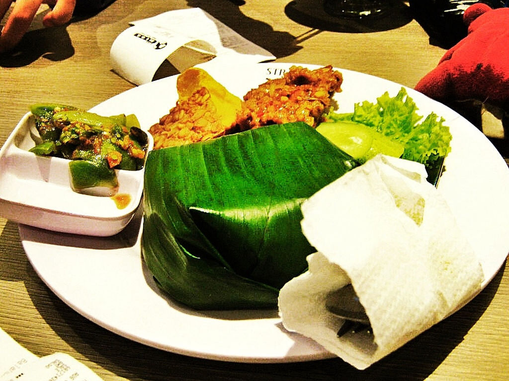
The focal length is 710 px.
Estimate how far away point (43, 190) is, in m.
0.42
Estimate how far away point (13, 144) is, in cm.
43.5
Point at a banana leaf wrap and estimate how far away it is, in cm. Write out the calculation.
Location: (233, 214)
Edge pixels: (159, 284), (319, 133)
Size in the image = √((319 − 159)² + (284 − 133)²) = 220 px
Physical size ≈ 12.0 cm
Distance = focal length × physical size / size in the image = 710 × 12.0 / 220 = 38.7 cm
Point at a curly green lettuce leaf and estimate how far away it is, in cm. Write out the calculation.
Location: (403, 127)
Edge pixels: (356, 103), (449, 149)
Size in the image = √((449 − 356)² + (149 − 103)²) = 104 px
Physical size ≈ 7.2 cm
Distance = focal length × physical size / size in the image = 710 × 7.2 / 104 = 49.2 cm
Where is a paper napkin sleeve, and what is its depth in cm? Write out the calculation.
Location: (380, 260)
Edge pixels: (331, 351), (425, 173)
Size in the image = √((425 − 331)² + (351 − 173)²) = 201 px
Physical size ≈ 9.6 cm
Distance = focal length × physical size / size in the image = 710 × 9.6 / 201 = 33.9 cm
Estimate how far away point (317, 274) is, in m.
0.33
